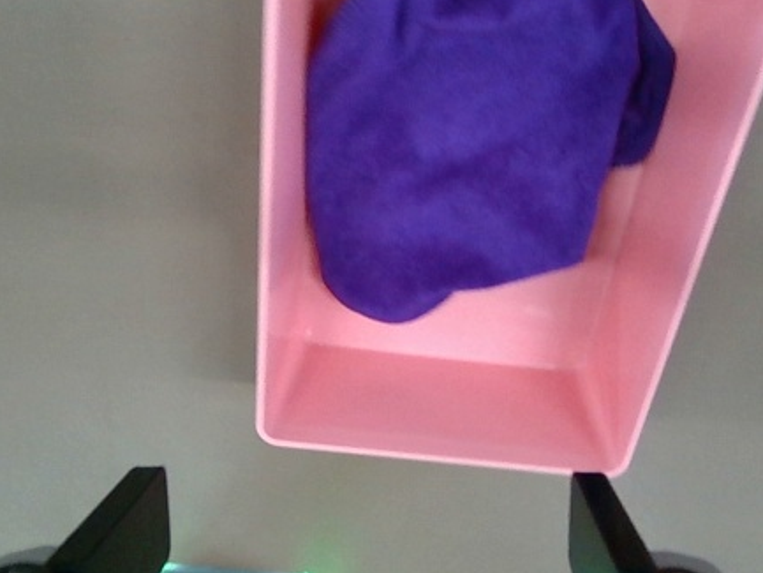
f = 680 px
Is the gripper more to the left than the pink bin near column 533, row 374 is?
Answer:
Yes
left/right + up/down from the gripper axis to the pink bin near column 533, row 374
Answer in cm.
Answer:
9.8 right, 8.5 down
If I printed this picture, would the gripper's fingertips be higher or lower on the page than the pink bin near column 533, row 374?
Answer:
Lower
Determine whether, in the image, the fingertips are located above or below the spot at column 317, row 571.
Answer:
Above
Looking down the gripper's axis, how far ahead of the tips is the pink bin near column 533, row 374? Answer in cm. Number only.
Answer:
34.5
